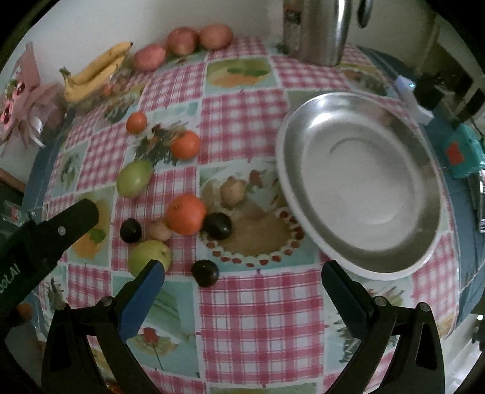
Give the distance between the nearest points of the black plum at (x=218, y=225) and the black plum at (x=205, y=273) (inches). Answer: 0.8
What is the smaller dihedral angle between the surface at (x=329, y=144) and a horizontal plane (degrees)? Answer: 3
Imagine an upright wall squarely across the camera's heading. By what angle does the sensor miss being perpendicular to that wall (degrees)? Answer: 20
